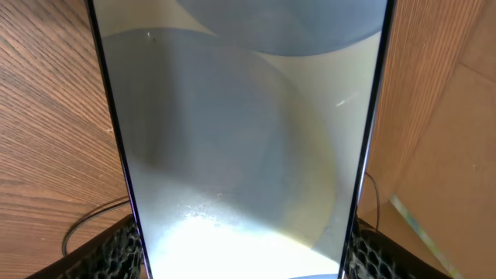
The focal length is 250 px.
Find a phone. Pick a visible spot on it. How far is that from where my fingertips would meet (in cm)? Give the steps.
Where the fingertips would meet: pixel (246, 229), depth ~ 9.5 cm
Phone: pixel (242, 77), depth ~ 6.7 cm
Ahead = object depth - fingertip depth = 6.7 - 9.5 = -2.8 cm
Right of the fingertips ~ -0.1 cm
Down from the fingertips ~ -5.0 cm
Distance = sqrt(ahead**2 + right**2 + down**2) = sqrt((-2.8)**2 + (-0.1)**2 + (-5.0)**2) = 5.7 cm
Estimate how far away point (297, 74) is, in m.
0.067
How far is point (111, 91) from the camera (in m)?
0.069
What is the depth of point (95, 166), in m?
0.253
